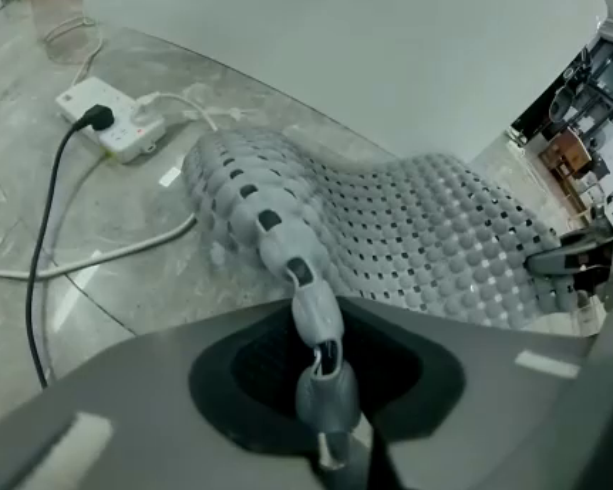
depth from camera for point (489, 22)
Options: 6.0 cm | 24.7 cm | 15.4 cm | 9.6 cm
15.4 cm
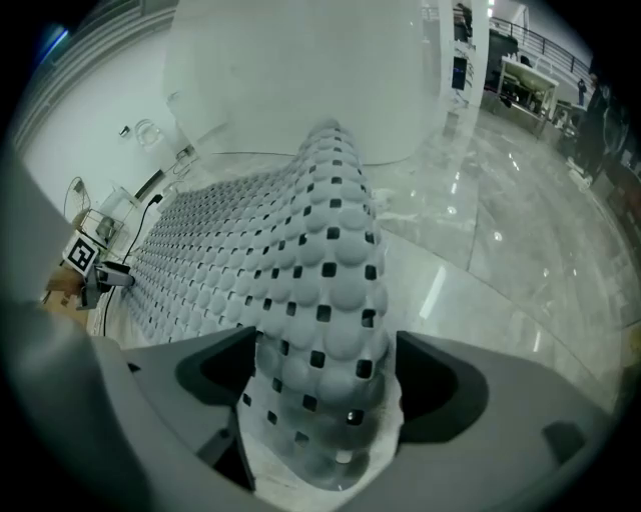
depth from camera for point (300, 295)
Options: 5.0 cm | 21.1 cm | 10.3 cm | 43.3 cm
10.3 cm
